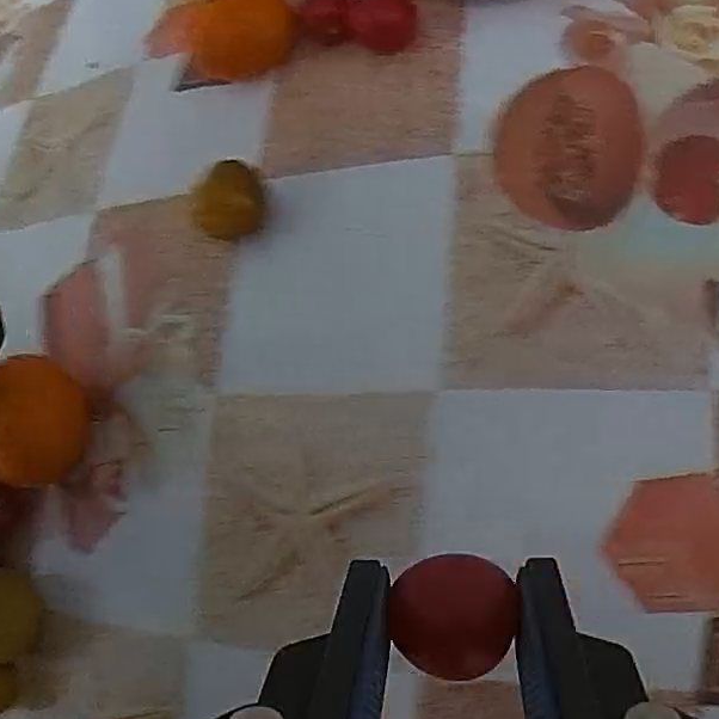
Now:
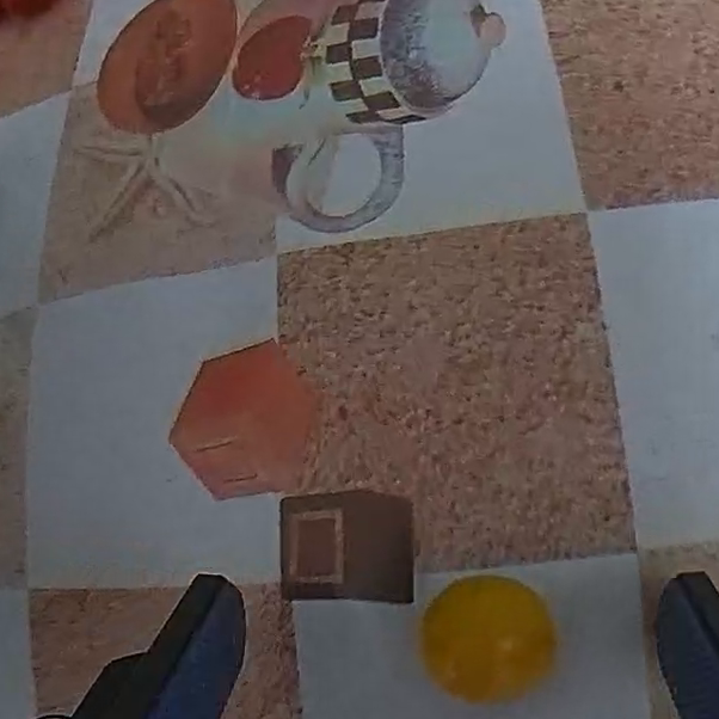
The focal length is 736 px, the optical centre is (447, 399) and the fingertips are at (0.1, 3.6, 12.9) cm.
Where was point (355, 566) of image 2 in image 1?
out of view
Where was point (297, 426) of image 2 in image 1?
out of view
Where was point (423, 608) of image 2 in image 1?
out of view
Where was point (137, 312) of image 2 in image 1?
[559, 419]
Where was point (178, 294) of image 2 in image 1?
[605, 409]
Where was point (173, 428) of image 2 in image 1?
[604, 541]
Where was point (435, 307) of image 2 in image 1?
out of view
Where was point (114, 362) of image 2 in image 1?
[531, 465]
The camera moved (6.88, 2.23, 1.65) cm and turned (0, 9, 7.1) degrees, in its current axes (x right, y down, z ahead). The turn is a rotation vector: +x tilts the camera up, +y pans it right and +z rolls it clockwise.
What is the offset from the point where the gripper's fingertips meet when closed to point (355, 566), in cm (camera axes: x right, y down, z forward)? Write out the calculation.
Match in image 1: out of view, so can't triangulate
Depth by eye ~ 13.2 cm
Right of the camera = (x - centre x) * depth / focal length = (355 - 447) * 13.2 / 736 = -1.6 cm
Down from the camera = (y - centre y) * depth / focal length = (566 - 399) * 13.2 / 736 = 3.0 cm
Offset = (right, down, depth) - fingertips = (-1.6, 3.0, 13.2) - (0.1, 3.6, 12.9) = (-1.7, -0.6, 0.3) cm
Between the fingers? yes
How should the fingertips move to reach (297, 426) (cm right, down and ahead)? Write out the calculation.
Match in image 1: out of view, so can't triangulate
Depth by eye ~ 14.0 cm
Right of the camera = (x - centre x) * depth / focal length = (297 - 447) * 14.0 / 736 = -2.9 cm
Down from the camera = (y - centre y) * depth / focal length = (426 - 399) * 14.0 / 736 = 0.5 cm
Offset = (right, down, depth) - fingertips = (-2.9, 0.5, 14.0) - (0.1, 3.6, 12.9) = (-3.0, -3.1, 1.1) cm
Between the fingers? no
